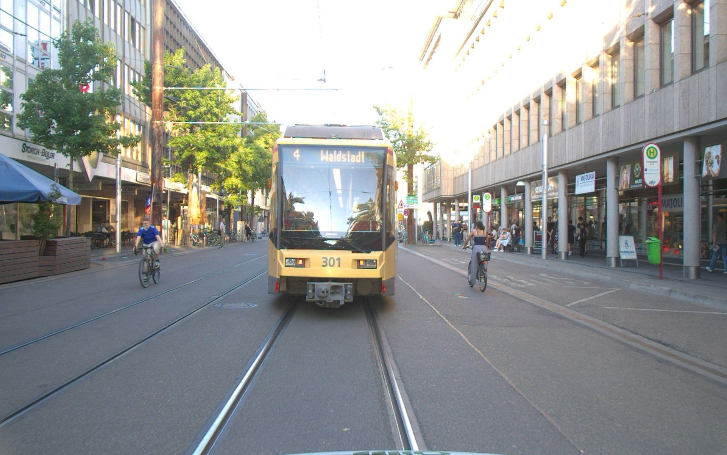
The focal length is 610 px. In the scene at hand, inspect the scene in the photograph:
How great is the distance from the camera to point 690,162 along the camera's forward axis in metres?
17.2

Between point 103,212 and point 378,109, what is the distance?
22351 mm

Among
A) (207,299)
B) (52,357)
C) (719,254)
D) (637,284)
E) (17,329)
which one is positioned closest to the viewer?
(52,357)

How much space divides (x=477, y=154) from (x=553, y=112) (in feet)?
55.5

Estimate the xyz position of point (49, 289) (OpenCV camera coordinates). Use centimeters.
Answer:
(-750, 146, 1432)

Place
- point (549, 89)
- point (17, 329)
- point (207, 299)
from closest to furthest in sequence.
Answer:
point (17, 329), point (207, 299), point (549, 89)

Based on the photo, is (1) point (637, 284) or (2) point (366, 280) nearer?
(2) point (366, 280)

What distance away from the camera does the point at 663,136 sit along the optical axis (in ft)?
59.6

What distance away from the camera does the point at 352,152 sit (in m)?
10.7

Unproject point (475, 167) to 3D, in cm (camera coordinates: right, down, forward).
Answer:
(767, -393, 4439)

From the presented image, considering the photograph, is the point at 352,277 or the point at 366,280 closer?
the point at 352,277

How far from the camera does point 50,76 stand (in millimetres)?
20973

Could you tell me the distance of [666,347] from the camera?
28.4ft

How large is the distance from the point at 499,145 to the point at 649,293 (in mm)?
23910

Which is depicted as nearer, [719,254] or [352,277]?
[352,277]

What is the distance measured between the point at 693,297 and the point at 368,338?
836 centimetres

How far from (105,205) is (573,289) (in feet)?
106

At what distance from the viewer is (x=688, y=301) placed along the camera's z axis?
1302 centimetres

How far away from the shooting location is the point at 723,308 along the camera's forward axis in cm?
1197

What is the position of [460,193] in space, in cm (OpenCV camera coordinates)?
(745, -232, 5023)

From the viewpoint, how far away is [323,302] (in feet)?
31.7

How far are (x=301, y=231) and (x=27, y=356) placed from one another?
230 inches

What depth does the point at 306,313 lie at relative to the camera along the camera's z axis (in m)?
10.8
